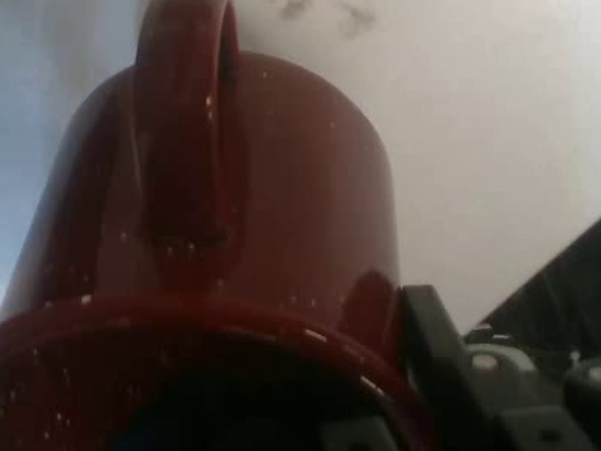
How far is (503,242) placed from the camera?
1.051 feet

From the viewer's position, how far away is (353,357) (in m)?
0.136

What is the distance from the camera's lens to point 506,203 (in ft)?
1.029

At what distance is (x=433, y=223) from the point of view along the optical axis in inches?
12.38

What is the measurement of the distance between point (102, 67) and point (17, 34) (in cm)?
2.7

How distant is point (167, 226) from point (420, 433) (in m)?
0.051

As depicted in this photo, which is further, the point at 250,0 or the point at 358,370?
the point at 250,0

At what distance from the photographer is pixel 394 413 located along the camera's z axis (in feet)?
0.465

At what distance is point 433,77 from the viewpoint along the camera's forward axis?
0.956ft

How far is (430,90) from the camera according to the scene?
0.962 ft

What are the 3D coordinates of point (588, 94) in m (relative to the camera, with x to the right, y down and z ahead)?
(0.091, -0.042, 0.299)

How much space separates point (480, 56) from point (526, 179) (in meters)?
0.046

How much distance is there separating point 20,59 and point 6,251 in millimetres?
68

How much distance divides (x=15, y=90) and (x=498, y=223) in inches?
6.50

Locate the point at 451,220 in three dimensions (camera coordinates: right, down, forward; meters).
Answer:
(0.051, -0.002, 0.315)

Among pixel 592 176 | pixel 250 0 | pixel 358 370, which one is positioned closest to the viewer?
pixel 358 370

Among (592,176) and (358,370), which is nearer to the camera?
(358,370)

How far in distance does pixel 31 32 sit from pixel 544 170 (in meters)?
0.171

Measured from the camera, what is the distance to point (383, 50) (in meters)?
0.286

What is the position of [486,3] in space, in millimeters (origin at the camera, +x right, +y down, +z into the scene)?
(56, -68, 282)

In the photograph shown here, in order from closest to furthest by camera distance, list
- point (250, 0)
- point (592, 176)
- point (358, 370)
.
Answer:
point (358, 370)
point (250, 0)
point (592, 176)

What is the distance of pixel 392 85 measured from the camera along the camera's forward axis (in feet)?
0.955
